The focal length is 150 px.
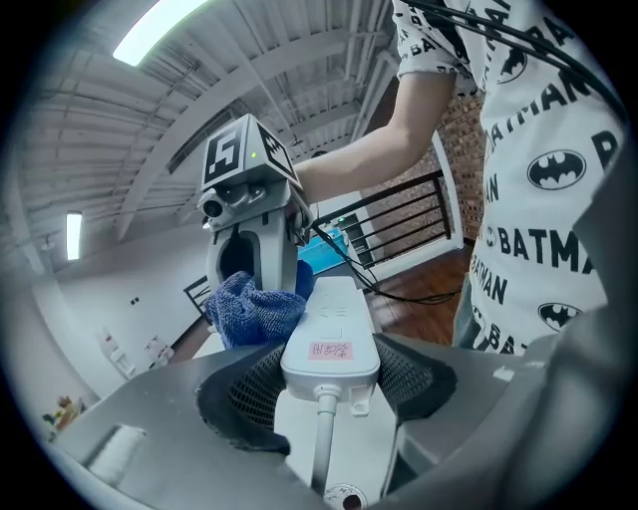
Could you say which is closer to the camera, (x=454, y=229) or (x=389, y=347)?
(x=389, y=347)

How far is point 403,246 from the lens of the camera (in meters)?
1.800

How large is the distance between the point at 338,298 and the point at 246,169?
0.421ft

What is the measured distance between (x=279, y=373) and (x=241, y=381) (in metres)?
0.032

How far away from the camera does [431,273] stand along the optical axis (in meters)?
1.408

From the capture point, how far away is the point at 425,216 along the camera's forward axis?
5.713 feet

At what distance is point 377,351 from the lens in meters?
0.080

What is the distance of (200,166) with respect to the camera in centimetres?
192.7

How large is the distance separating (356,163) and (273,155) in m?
0.145

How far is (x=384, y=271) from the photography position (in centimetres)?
178.5

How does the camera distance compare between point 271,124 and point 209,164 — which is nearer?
point 209,164

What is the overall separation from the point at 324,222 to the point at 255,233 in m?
1.496

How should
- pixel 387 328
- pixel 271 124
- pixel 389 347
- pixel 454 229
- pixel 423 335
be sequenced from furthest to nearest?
pixel 271 124, pixel 454 229, pixel 387 328, pixel 423 335, pixel 389 347

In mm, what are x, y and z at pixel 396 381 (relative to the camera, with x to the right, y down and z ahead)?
(38, 64, 60)

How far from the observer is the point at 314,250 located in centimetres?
76.5

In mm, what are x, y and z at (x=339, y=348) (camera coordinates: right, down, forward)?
(10, 53, 80)

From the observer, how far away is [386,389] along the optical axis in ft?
0.213

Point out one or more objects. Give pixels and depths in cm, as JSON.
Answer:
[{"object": "strip", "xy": [332, 324], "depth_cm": 10.0}, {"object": "cloth", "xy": [251, 307], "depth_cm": 8.8}]
